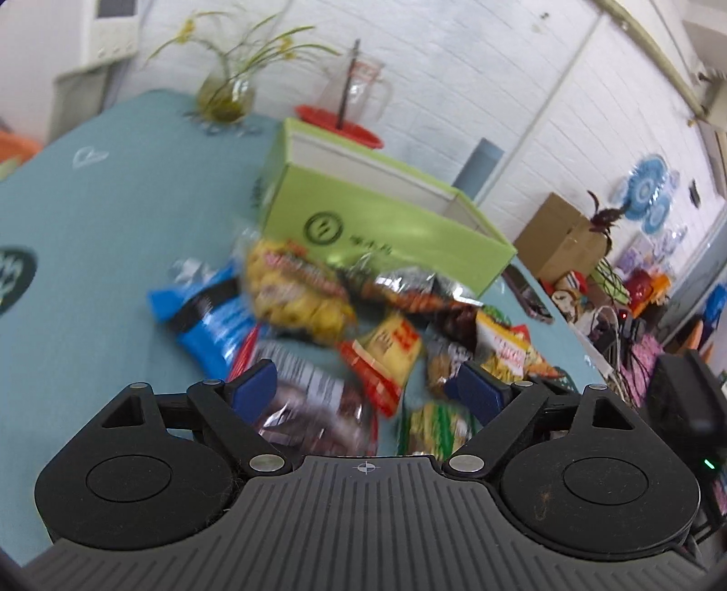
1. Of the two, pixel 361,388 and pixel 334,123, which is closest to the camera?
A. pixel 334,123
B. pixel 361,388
B.
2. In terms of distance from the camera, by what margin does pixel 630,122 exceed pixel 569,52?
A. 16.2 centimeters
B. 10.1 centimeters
A.
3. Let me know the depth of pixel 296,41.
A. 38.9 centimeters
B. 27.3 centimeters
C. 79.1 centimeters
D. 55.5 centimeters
D.
